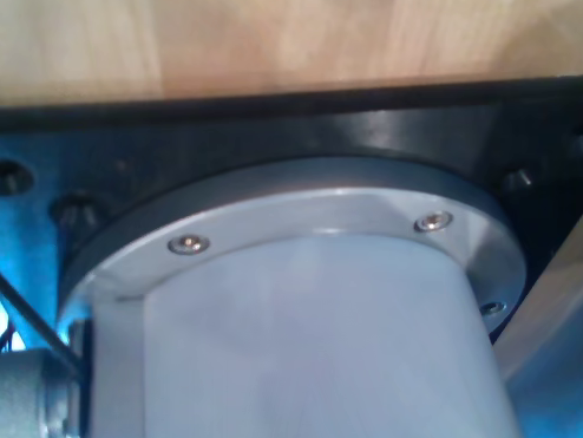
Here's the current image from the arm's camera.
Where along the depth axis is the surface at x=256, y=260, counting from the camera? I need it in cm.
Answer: 15.3
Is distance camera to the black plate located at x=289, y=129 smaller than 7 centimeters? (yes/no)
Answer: no
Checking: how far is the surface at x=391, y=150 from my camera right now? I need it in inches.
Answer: 5.9
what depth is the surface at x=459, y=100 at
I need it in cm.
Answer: 14.3
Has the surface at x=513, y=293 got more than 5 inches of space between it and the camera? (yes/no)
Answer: yes
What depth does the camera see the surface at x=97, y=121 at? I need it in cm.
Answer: 13.3
